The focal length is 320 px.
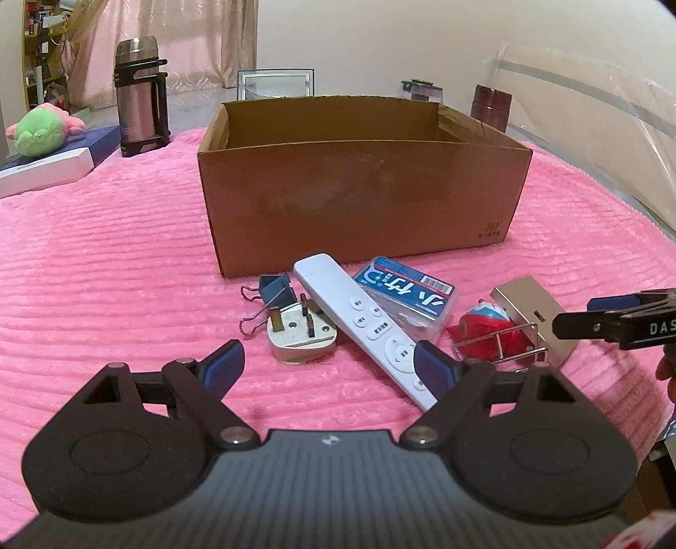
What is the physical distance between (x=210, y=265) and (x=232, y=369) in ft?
0.666

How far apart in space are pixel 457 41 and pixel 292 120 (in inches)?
56.14

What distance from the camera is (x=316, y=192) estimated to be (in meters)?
0.254

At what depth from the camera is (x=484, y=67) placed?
130.4cm

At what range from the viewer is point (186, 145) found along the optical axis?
2.004 ft

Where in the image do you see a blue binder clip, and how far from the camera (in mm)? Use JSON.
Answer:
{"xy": [271, 292], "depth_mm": 238}

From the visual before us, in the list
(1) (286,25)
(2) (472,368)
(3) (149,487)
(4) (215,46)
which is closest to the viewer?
(3) (149,487)

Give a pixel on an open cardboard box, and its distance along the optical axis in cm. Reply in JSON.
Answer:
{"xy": [363, 203], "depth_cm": 27.1}

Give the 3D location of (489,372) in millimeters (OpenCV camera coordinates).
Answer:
(50, 33, 87)

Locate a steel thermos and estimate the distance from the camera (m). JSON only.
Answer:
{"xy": [140, 114], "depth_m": 0.560}

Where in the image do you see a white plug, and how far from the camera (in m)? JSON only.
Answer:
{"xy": [302, 332], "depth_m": 0.223}

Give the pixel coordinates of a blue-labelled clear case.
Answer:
(406, 296)

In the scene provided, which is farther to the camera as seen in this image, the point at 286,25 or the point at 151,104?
the point at 286,25

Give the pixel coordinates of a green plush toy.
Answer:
(40, 131)

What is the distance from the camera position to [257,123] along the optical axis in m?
0.391

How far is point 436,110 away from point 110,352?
521 millimetres

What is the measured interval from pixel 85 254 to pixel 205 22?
1973 mm

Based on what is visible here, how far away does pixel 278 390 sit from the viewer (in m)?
0.199

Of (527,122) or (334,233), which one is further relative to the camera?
(527,122)

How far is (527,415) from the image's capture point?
0.059 m

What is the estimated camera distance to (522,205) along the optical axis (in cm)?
46.9

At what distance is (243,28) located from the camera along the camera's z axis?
4.826ft

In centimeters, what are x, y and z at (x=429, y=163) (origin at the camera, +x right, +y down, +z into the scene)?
(8.8, -9.2, 25.9)
